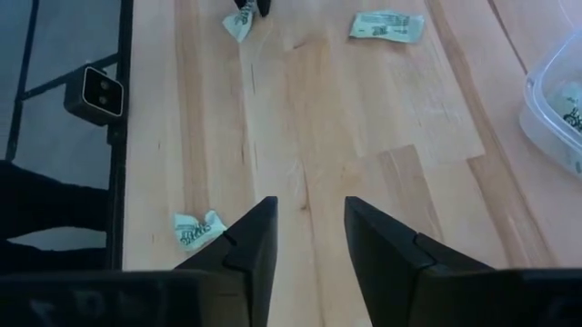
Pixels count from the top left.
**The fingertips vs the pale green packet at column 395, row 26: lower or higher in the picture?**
The fingertips are lower in the picture.

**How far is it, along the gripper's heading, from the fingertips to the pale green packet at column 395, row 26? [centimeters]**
18.2cm from the fingertips.

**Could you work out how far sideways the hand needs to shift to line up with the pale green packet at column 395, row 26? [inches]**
My estimate is 3.2in right.

